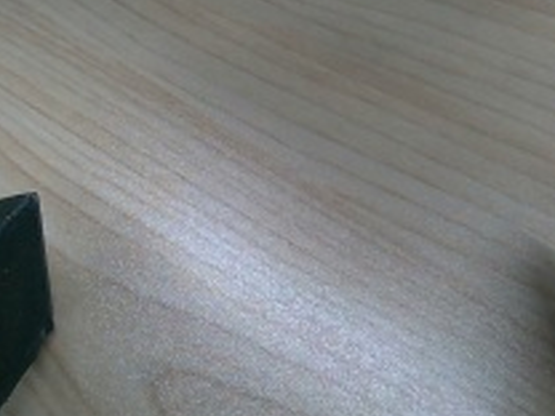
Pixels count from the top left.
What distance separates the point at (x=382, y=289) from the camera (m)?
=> From the lens, the point at (x=382, y=289) is about 0.10 meters away.
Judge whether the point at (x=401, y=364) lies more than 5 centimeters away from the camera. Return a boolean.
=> true
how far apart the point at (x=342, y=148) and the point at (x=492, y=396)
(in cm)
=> The distance from the point at (x=342, y=148) to the point at (x=492, y=396) is 5 centimeters.
